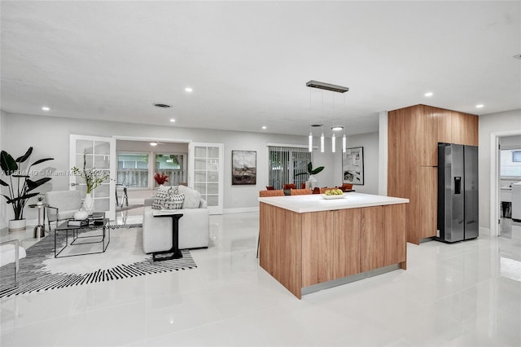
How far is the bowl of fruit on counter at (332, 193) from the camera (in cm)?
339.8
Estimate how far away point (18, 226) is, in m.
5.09
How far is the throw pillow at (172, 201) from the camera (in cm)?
407.0
